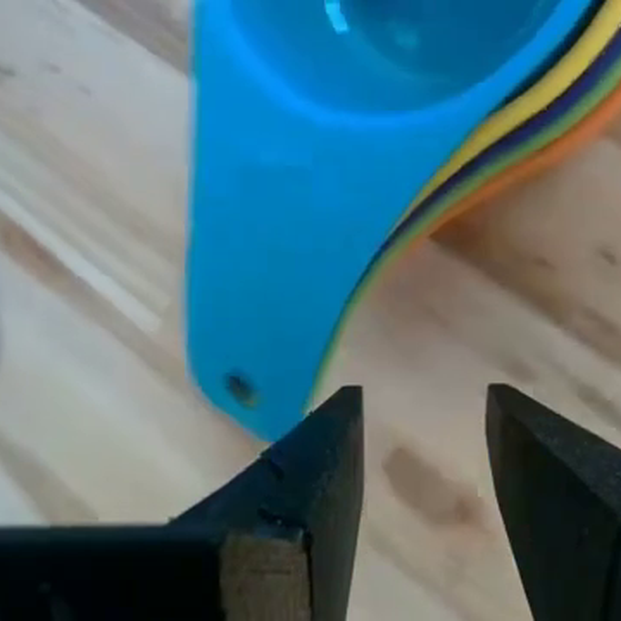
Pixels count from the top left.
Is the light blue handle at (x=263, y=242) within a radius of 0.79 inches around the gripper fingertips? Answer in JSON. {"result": false}
